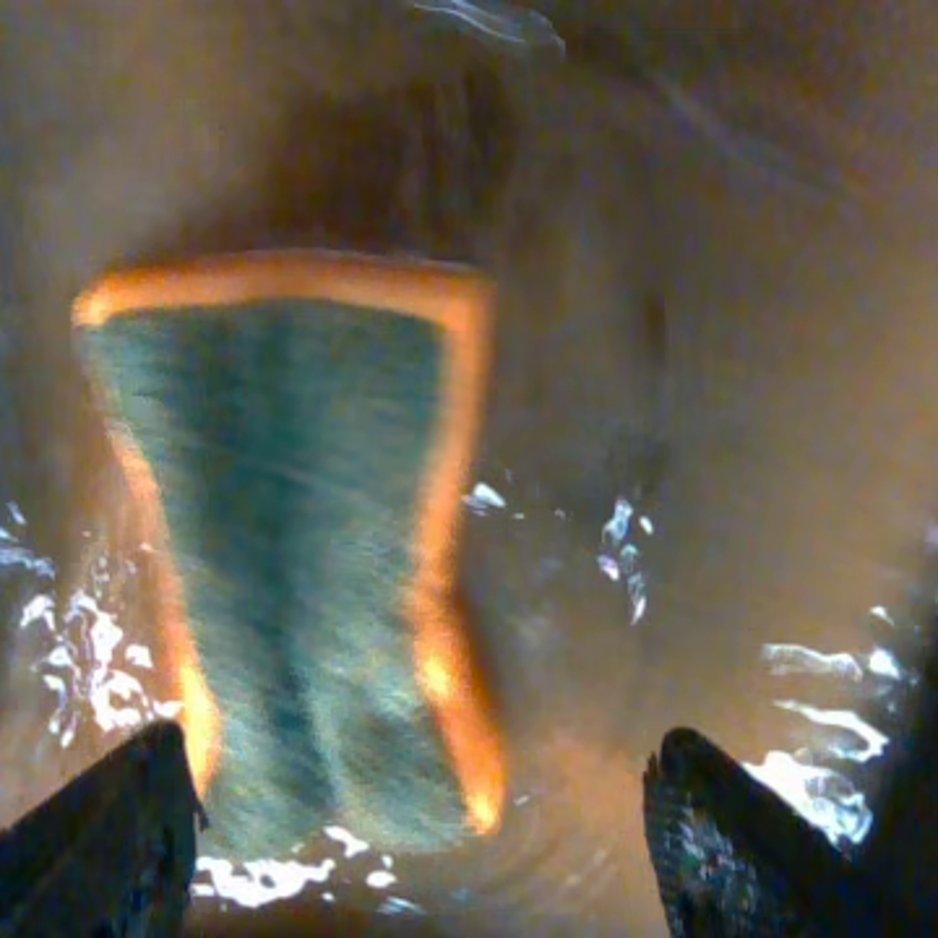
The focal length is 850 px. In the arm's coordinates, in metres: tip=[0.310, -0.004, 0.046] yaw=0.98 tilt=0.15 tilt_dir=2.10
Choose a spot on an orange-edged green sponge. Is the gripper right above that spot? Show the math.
Orange-edged green sponge: at (298, 532)
Spot straight below the gripper: (399, 633)
Gap right in the picture ≈ -0.014 m
Gap up in the picture ≈ 0.017 m
Picture right, in the arm's axes = (cos(yaw), sin(yaw)) = (cos(0.98), sin(0.98)) = (0.557, 0.830)
Picture up, in the arm's axes = (-sin(yaw), cos(yaw)) = (-0.830, 0.557)
Move = gap right × picture right + gap up × picture up = -0.014 × (0.557, 0.830) + 0.017 × (-0.830, 0.557) = (-0.022, -0.002) m
Goal = tip + move = (0.310, -0.004) + (-0.022, -0.002) = (0.288, -0.006) m
Distance to move = √((-0.022)² + (-0.002)²) = 0.022 m
Lined up (within 0.02 m)? 0.022 ≥ 0.02, so no
